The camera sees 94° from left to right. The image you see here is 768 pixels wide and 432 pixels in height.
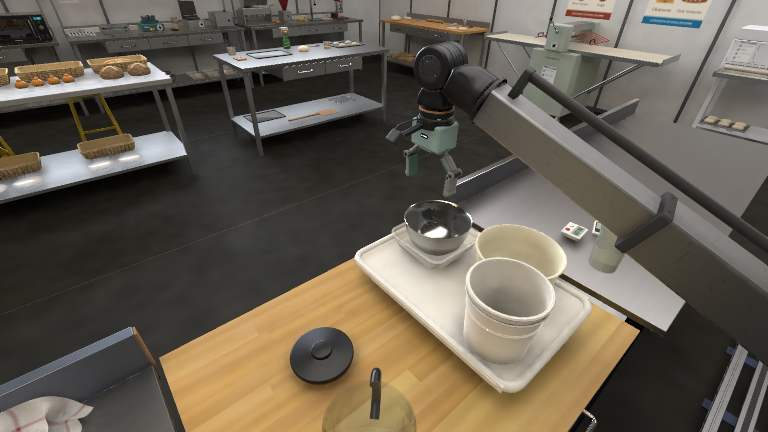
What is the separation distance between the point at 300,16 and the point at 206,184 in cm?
473.7

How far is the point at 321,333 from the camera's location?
87.7cm

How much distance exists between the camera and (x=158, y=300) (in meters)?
2.157

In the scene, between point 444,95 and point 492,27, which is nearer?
point 444,95

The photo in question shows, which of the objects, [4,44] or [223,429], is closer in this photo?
[223,429]

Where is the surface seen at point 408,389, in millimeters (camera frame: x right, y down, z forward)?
(54, 383, 789)

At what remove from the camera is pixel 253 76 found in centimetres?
667.5

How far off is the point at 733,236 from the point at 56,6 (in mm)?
7776

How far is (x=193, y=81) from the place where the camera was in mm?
5480

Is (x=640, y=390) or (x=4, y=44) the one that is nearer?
(x=640, y=390)

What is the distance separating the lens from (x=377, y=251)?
3.476ft

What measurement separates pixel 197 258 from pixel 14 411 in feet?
6.255

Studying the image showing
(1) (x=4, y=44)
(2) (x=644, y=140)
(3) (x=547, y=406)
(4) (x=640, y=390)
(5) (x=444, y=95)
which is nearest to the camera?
(5) (x=444, y=95)

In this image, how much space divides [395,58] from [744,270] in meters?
7.373

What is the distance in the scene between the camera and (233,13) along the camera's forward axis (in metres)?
5.918

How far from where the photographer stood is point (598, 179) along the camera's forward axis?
0.495m

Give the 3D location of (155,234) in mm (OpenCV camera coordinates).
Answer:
(-1719, 139, 2689)

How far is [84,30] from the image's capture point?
4854mm

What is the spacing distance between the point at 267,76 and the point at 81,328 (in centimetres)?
573.6

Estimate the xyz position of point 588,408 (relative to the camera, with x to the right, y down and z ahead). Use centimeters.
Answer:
(69.4, 65.3, 121.2)

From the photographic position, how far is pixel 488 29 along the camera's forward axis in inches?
232.78

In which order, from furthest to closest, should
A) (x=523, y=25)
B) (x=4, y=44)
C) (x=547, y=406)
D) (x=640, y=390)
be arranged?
1. (x=523, y=25)
2. (x=4, y=44)
3. (x=640, y=390)
4. (x=547, y=406)

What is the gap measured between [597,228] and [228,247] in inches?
90.55
